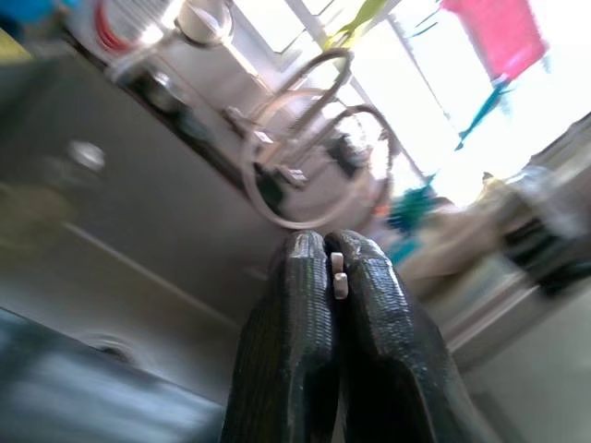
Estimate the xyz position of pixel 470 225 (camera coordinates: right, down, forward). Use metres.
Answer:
(0.302, 0.009, 0.640)

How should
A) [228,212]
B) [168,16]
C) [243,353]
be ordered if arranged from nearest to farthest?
[243,353] → [168,16] → [228,212]

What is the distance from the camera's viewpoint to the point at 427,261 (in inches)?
25.29

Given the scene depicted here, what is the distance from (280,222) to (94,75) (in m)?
0.331

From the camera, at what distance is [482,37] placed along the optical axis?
605mm

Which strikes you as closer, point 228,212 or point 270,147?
point 270,147

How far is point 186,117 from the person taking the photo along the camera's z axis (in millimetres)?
541

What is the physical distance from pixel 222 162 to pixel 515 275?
0.492 m

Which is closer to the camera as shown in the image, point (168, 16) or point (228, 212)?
point (168, 16)

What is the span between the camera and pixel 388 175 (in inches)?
22.19

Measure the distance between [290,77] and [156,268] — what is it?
37.7 cm

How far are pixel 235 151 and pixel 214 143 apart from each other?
0.116 ft

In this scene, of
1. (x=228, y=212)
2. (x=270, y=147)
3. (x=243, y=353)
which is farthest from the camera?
(x=228, y=212)

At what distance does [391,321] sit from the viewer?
61mm

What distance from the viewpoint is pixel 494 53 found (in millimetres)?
621

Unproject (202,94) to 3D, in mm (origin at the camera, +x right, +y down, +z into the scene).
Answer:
(-145, -193, 565)

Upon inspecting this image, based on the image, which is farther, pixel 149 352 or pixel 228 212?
pixel 228 212

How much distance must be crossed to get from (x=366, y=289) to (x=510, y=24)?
27.93 inches

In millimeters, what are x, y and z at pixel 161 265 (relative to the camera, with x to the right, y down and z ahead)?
(-227, 75, 615)

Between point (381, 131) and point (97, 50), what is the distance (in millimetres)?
417

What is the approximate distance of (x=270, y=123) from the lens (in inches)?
23.76

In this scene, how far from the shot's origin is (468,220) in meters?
0.641

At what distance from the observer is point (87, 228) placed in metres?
0.556
